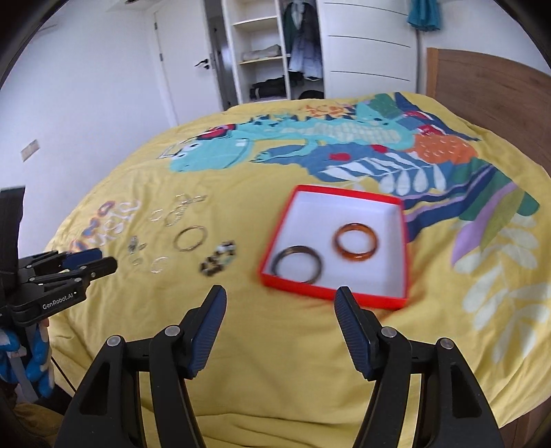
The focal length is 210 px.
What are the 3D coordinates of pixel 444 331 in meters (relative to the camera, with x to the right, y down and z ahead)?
(0.219, 0.129, 0.199)

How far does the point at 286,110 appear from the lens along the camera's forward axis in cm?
95.6

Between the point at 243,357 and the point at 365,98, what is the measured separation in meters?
1.269

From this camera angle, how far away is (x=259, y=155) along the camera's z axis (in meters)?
0.598

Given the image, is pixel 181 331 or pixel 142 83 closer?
pixel 181 331

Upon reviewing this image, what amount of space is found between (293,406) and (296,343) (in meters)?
0.082

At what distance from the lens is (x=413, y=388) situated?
0.166m

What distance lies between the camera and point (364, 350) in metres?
0.068

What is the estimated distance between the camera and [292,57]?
117.7cm

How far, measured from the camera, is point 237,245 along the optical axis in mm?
364

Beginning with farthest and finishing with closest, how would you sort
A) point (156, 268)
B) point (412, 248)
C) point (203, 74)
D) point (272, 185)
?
point (203, 74), point (272, 185), point (156, 268), point (412, 248)

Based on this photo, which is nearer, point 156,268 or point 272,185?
point 156,268

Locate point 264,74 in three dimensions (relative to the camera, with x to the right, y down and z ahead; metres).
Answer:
(-0.142, -1.467, 1.528)

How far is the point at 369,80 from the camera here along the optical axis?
1.156m

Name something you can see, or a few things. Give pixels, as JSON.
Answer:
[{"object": "red box", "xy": [331, 293]}, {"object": "amber bangle", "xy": [356, 243]}, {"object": "wooden headboard", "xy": [482, 90]}, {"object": "dark brown bangle", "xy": [298, 264]}]

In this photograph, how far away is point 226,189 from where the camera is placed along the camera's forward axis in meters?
0.493

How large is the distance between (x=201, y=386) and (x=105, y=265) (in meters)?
0.182

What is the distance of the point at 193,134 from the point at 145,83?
169.7 centimetres
